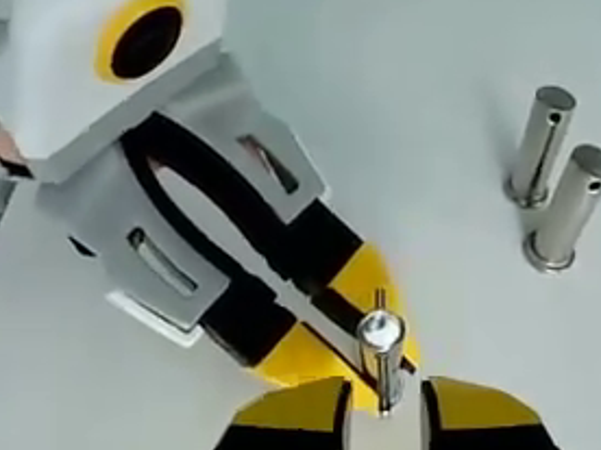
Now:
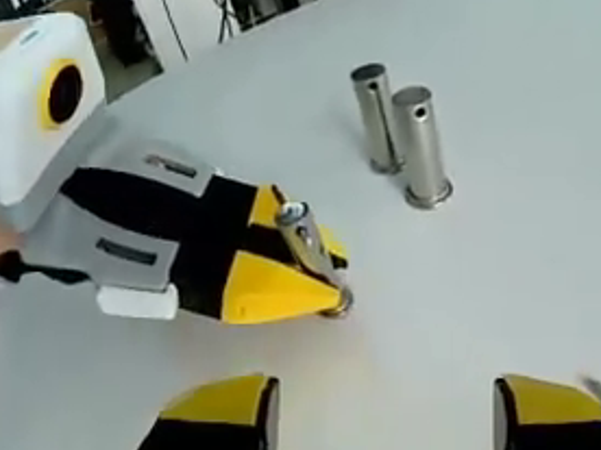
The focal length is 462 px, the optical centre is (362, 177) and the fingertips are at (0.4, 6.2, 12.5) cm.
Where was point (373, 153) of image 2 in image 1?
[514, 171]
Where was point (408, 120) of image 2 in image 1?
[577, 183]
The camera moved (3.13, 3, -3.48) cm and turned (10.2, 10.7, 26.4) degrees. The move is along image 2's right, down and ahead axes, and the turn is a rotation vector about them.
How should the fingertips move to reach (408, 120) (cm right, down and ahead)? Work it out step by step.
Match in image 1: (577, 183)
Lens distortion: too large to triangulate
Estimated depth ≈ 21.8 cm
Right of the camera = (x − centre x) × depth ÷ focal length = (408 − 362) × 21.8 ÷ 462 = 2.2 cm
Down from the camera = (y − centre y) × depth ÷ focal length = (120 − 177) × 21.8 ÷ 462 = -2.7 cm
From the fingertips = (right, down, depth) − fingertips = (2.2, -2.7, 21.8) − (0.4, 6.2, 12.5) = (1.8, -8.9, 9.3) cm
Between the fingers? no
